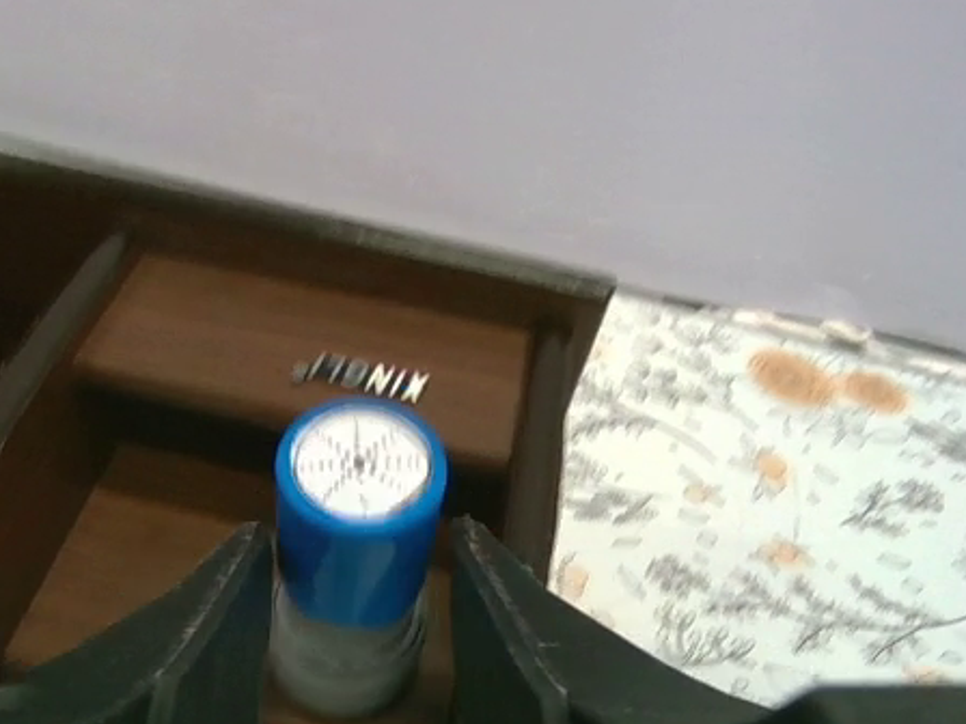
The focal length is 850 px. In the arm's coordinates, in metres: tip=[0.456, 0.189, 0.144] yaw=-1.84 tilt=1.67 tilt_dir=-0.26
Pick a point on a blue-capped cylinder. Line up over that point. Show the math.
Blue-capped cylinder: at (359, 462)
Spot straight below the gripper: (359, 542)
Error right in the picture ~ -0.002 m
Error up in the picture ~ -0.001 m
Picture right, in the arm's axes = (cos(yaw), sin(yaw)) = (cos(-1.84), sin(-1.84)) = (-0.266, -0.964)
Picture up, in the arm's axes = (-sin(yaw), cos(yaw)) = (0.964, -0.266)
Move = error right * picture right + error up * picture up = -0.002 * (-0.266, -0.964) + (-0.001) * (0.964, -0.266) = (0.000, 0.002) m
Goal = tip + move = (0.456, 0.189) + (0.000, 0.002) = (0.456, 0.191) m
Distance to move = sqrt(0.000**2 + 0.002**2) = 0.002 m
Lined up before moving (within 0.02 m)? 0.002 < 0.02, so yes
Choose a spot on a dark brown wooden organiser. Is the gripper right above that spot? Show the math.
Dark brown wooden organiser: at (80, 332)
Spot straight below the gripper: (359, 542)
Error right in the picture ~ -0.059 m
Error up in the picture ~ 0.047 m
Picture right, in the arm's axes = (cos(yaw), sin(yaw)) = (cos(-1.84), sin(-1.84)) = (-0.266, -0.964)
Picture up, in the arm's axes = (-sin(yaw), cos(yaw)) = (0.964, -0.266)
Move = error right * picture right + error up * picture up = -0.059 * (-0.266, -0.964) + 0.047 * (0.964, -0.266) = (0.061, 0.044) m
Goal = tip + move = (0.456, 0.189) + (0.061, 0.044) = (0.517, 0.233) m
Distance to move = sqrt(0.061**2 + 0.044**2) = 0.075 m
Lined up (within 0.02 m)? 0.075 >= 0.02, so no
